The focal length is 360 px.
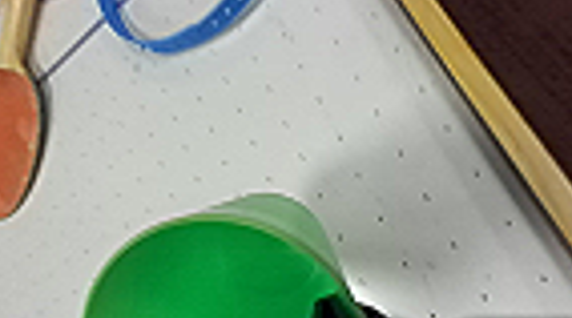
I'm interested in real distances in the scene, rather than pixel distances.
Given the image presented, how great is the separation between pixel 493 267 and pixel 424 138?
0.221 feet

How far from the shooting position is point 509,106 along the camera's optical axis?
6.09 inches

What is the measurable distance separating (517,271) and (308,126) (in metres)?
0.13

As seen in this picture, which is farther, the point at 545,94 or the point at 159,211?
the point at 545,94

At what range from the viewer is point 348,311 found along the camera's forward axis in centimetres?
10.5

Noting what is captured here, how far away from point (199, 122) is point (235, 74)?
4.3 cm

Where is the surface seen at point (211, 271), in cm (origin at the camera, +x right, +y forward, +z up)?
(-3.5, 17.4, -5.4)

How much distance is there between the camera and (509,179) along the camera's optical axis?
16.7 cm

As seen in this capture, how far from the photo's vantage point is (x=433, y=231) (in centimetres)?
18.1

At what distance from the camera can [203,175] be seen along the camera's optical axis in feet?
0.83

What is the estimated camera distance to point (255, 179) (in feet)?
0.76

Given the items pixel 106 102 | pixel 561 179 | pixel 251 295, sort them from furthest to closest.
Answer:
pixel 106 102, pixel 251 295, pixel 561 179

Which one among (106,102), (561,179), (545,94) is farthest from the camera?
(545,94)

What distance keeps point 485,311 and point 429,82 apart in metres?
0.11

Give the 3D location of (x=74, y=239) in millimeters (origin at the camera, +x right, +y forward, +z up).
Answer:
(-181, 312, -69)

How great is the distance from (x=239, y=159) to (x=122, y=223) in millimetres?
120

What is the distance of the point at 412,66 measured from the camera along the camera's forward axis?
0.19m

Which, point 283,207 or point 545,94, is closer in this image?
point 283,207

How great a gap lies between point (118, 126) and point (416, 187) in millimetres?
236

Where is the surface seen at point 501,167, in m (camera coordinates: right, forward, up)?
(0.100, 0.169, -0.004)

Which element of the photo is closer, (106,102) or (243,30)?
(243,30)

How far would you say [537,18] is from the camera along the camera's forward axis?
83.6cm

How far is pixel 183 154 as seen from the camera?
0.26m
